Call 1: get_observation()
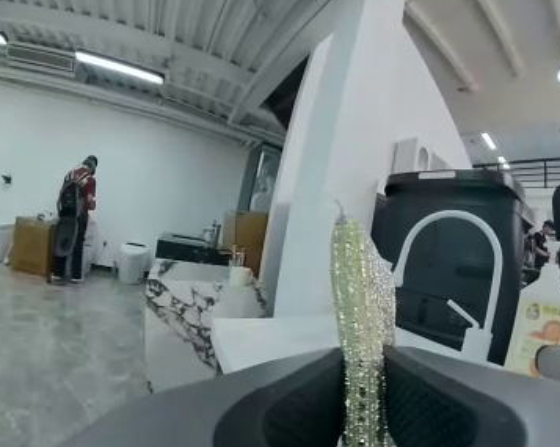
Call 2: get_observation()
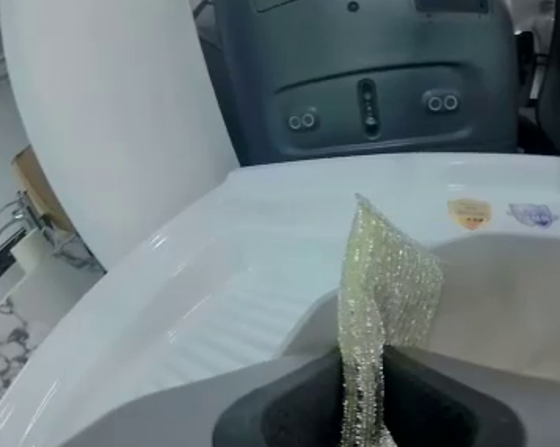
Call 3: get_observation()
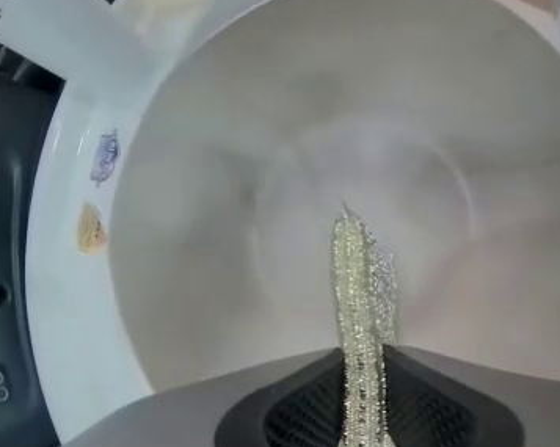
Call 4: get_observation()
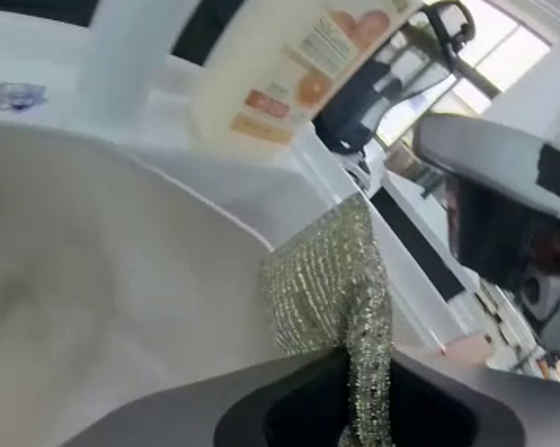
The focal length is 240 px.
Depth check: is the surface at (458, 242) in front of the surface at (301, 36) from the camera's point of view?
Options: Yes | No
Yes
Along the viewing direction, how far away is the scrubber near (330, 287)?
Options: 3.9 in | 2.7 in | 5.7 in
3.9 in
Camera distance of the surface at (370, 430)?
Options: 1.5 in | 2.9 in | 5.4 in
2.9 in
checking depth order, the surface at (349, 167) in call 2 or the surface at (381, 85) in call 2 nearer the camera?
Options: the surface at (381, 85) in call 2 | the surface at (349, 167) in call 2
the surface at (349, 167) in call 2
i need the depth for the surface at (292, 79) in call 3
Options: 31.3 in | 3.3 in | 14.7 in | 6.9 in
6.9 in
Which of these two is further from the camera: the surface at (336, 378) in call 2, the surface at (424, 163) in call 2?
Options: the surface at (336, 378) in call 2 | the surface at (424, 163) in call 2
the surface at (424, 163) in call 2
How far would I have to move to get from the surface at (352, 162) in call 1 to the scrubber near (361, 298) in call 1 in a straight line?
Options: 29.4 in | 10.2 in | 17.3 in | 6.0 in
29.4 in
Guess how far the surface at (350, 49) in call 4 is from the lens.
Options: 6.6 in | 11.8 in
6.6 in
